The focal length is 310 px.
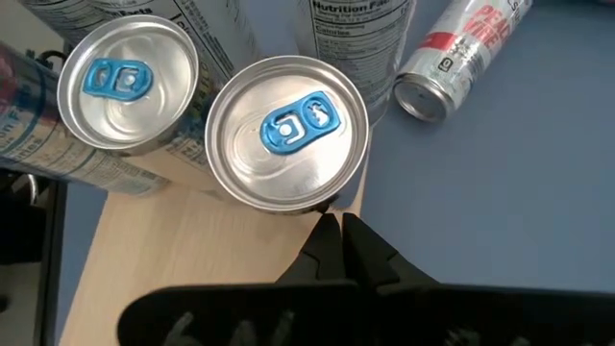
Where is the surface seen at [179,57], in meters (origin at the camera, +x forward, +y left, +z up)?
(0.105, 0.045, 0.039)

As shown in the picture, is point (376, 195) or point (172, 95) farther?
point (376, 195)

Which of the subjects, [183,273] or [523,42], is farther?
[523,42]

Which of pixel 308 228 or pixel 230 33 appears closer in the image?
pixel 230 33

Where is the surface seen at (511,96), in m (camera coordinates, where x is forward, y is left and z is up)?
(0.269, -0.175, 0.067)

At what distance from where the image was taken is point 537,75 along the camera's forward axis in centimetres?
27.2

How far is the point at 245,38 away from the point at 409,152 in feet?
0.545

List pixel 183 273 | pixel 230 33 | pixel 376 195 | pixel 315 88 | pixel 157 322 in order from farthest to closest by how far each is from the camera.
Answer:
pixel 376 195 → pixel 183 273 → pixel 230 33 → pixel 315 88 → pixel 157 322

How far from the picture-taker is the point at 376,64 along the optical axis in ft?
0.448

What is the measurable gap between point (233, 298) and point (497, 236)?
0.263 metres

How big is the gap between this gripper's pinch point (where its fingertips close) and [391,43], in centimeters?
7.7

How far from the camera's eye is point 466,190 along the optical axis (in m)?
0.254

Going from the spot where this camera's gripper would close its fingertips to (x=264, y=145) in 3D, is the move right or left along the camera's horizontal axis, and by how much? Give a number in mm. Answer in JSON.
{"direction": "left", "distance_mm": 24}

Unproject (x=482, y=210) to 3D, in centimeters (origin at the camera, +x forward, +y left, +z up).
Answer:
(24.9, -13.8, -3.1)

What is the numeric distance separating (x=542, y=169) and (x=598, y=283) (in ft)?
0.298

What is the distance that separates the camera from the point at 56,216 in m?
0.278

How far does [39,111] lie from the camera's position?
13.7 cm

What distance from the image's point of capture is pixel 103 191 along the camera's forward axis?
0.281 metres

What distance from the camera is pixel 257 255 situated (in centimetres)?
21.7

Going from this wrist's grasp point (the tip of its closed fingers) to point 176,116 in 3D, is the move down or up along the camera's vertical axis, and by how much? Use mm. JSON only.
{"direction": "up", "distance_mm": 36}

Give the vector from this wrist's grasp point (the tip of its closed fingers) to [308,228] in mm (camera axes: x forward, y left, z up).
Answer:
(110, 12, -21)

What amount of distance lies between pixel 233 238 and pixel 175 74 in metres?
0.144

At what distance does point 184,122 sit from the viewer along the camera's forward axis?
104 mm

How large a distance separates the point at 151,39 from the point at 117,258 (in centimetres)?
18.1

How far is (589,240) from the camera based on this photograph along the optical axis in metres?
0.236

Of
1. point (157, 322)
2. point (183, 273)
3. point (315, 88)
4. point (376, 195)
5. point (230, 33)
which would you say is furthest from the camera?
point (376, 195)

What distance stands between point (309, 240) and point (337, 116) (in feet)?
0.121
